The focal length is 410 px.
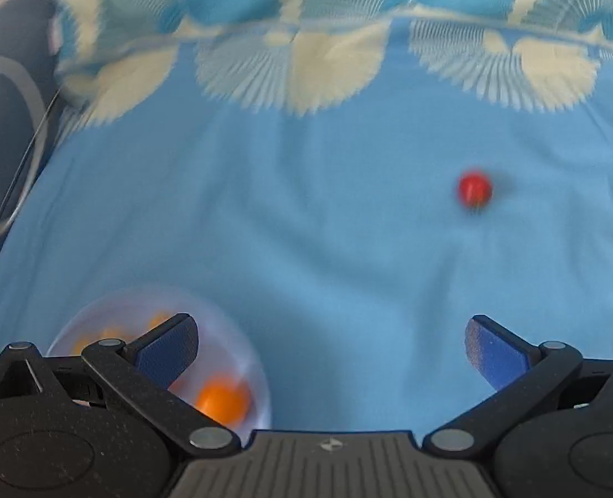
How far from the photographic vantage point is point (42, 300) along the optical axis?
32.7 centimetres

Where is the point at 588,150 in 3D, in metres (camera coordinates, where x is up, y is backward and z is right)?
(0.098, -0.344, 0.291)

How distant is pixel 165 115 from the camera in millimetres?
433

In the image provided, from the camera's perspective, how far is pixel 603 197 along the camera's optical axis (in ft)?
1.039

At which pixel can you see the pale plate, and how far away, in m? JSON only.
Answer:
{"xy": [258, 380], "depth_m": 0.259}

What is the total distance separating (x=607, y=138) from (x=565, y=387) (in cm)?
40.8

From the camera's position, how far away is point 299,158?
376 mm

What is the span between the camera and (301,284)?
31.3 centimetres

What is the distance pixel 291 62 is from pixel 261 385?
342 mm

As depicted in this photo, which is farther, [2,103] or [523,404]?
[2,103]

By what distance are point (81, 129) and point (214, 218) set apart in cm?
25.2

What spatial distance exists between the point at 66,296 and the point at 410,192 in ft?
1.060

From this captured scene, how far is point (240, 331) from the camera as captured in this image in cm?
30.0

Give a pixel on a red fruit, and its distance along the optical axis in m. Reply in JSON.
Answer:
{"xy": [474, 187], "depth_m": 0.320}

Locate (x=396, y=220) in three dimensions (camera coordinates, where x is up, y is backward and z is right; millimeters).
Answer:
(23, -335, 75)

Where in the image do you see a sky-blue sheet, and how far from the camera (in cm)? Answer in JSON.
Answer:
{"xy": [346, 248], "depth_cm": 32.6}

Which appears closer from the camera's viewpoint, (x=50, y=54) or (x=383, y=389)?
(x=383, y=389)

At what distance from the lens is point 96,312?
294 millimetres

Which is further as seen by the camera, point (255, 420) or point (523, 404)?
point (255, 420)

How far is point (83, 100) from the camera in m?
0.469
